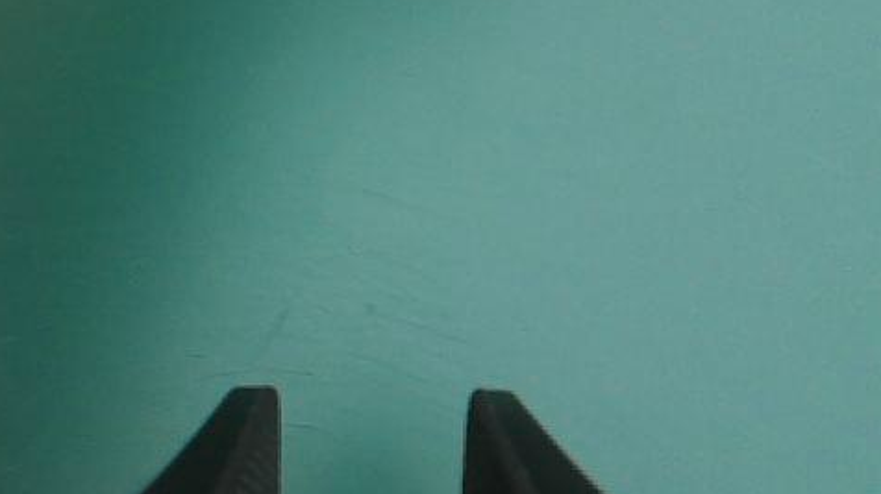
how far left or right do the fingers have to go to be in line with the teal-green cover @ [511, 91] right 6.4 centimeters
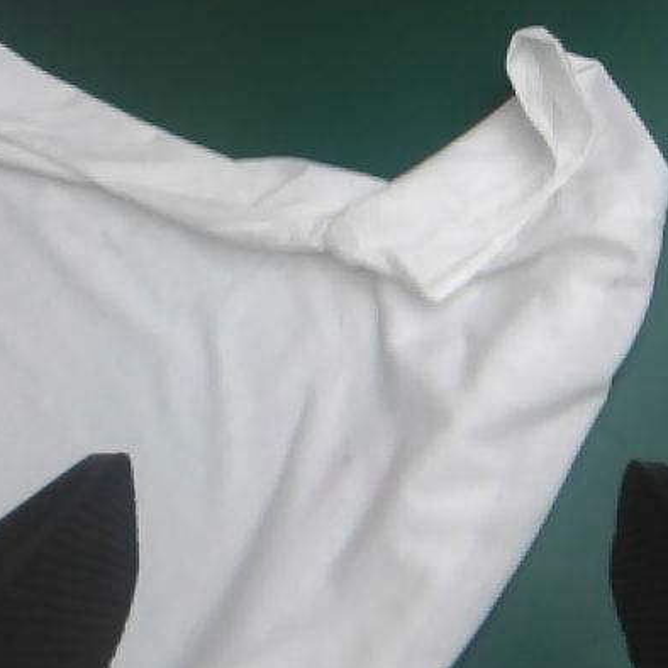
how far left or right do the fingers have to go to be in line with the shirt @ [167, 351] left 10.6 centimeters
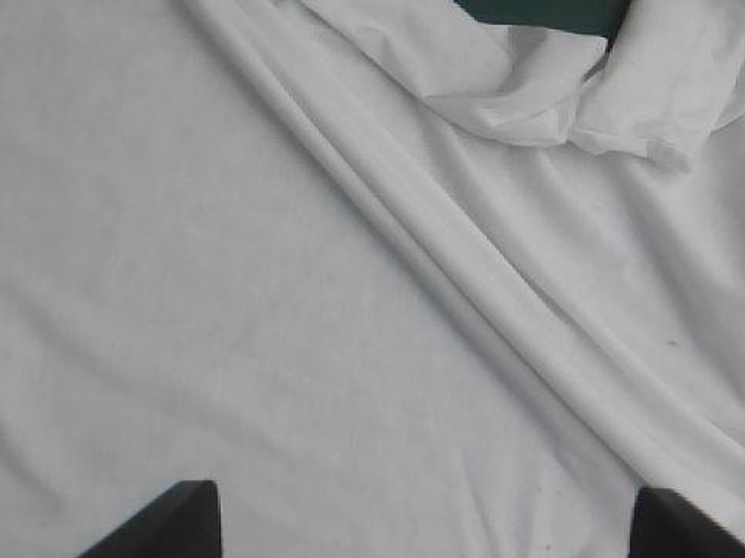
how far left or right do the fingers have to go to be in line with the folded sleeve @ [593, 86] right 8.3 centimeters
